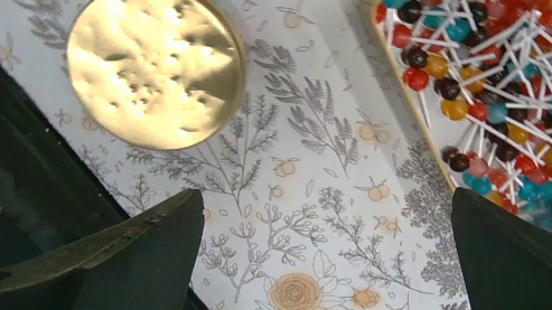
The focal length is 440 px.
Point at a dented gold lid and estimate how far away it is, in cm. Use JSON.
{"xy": [158, 64], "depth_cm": 20.9}
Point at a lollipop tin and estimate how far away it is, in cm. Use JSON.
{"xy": [494, 34], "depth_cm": 27.1}
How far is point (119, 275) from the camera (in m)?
0.090
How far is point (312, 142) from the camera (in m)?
0.301
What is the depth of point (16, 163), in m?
0.291
